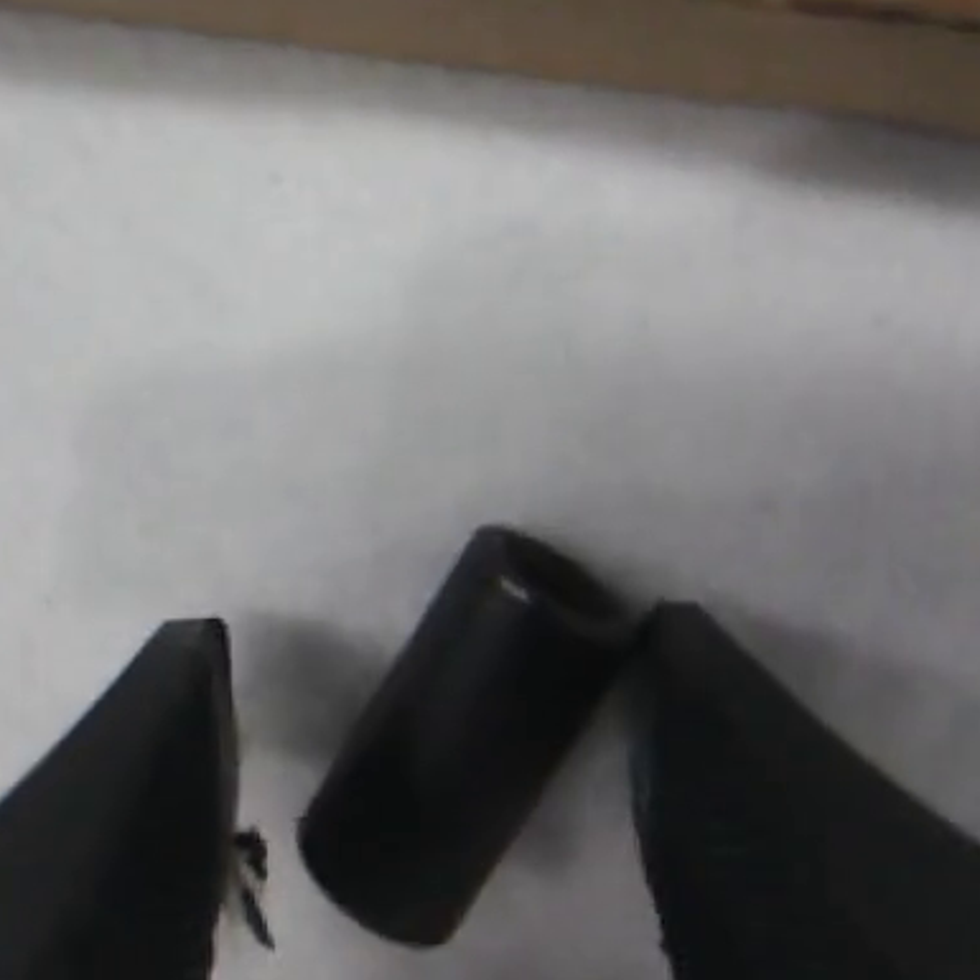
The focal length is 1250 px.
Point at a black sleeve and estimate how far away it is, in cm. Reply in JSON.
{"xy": [459, 742], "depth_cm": 11.1}
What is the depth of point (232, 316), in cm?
12.5
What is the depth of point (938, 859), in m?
0.075
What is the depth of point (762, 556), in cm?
11.9
